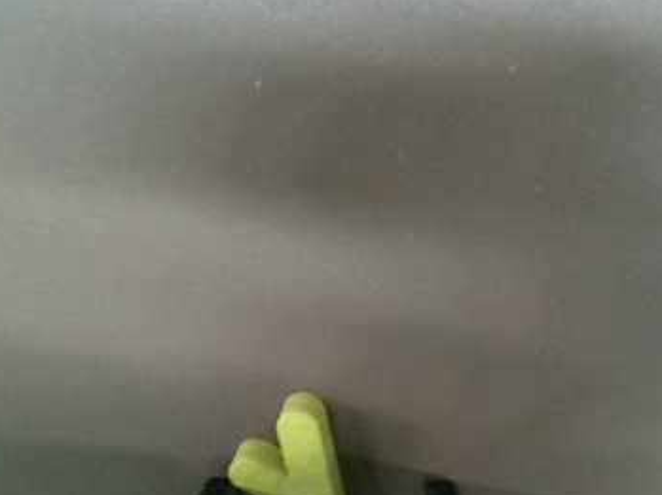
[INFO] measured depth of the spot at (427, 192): 0.13 m
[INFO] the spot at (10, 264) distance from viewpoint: 0.15 m
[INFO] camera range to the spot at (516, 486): 0.15 m
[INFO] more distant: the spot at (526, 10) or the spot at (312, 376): the spot at (312, 376)
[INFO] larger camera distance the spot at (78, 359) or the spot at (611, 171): the spot at (78, 359)
